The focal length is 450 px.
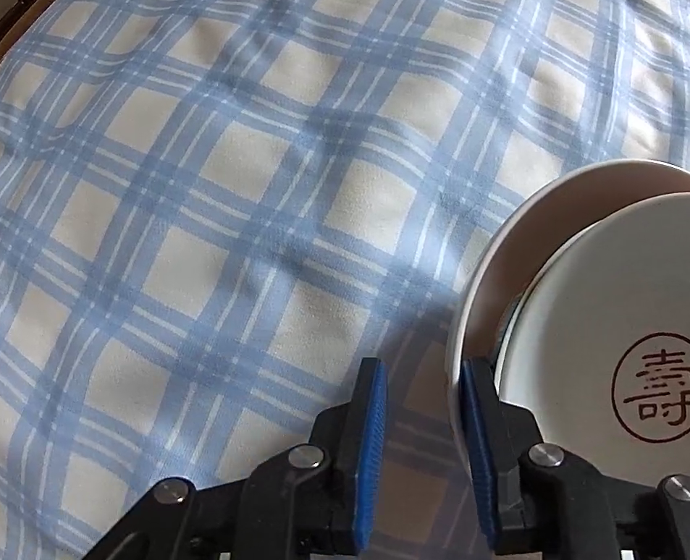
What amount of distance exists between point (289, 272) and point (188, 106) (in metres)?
0.090

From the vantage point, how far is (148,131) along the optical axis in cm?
17.7

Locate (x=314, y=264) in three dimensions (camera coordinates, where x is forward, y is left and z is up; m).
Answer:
(0.163, 0.011, 0.006)

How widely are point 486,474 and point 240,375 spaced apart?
0.102 meters

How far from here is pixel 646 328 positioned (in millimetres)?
115

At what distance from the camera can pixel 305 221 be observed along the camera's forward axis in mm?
166

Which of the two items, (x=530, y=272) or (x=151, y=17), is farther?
(x=151, y=17)

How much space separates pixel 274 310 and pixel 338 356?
0.092 feet

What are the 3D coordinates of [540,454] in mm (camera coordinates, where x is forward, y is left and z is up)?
(73, -35, -33)

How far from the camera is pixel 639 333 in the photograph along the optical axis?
0.115m

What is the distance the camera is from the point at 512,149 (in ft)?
0.588

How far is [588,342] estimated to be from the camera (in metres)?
0.116

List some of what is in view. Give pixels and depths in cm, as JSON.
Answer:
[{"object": "white bowl", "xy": [503, 234], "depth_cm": 11.4}, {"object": "plaid-covered table", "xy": [177, 191], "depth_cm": 17.0}]

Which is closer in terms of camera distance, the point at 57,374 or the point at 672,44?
the point at 57,374

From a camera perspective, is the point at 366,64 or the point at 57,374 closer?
the point at 57,374

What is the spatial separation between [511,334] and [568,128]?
12.9 centimetres

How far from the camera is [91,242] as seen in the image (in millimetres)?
167

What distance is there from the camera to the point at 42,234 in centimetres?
16.8
